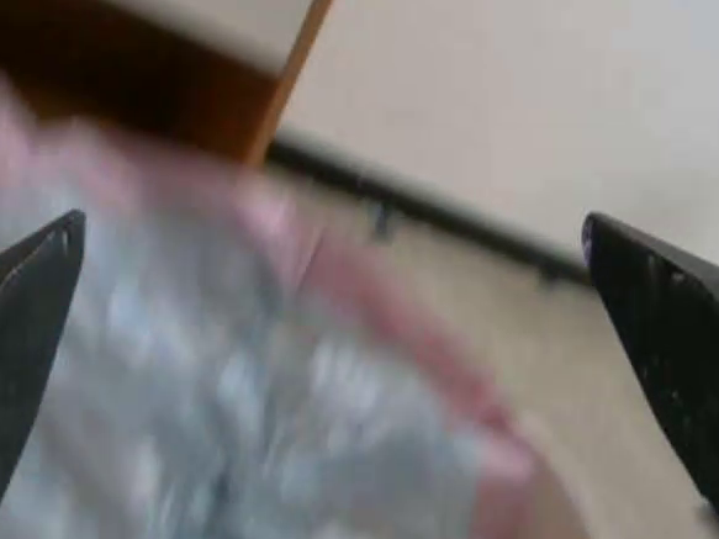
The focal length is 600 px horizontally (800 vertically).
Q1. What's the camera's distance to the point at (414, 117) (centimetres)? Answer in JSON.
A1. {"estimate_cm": 93.7}

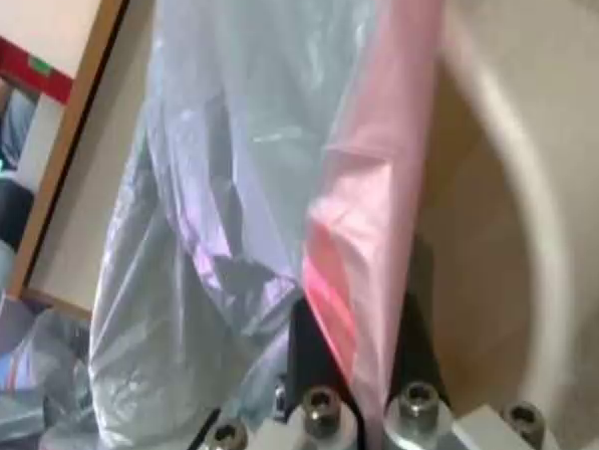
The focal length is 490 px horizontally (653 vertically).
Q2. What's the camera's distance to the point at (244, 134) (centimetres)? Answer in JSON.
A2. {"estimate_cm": 15.2}

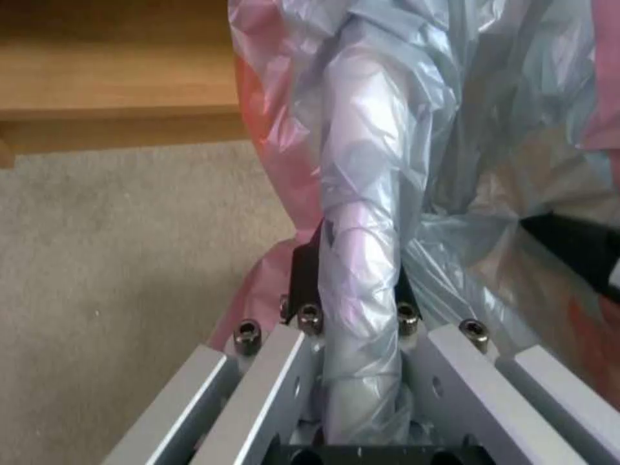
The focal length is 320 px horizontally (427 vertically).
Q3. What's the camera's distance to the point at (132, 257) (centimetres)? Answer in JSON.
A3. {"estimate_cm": 38.1}

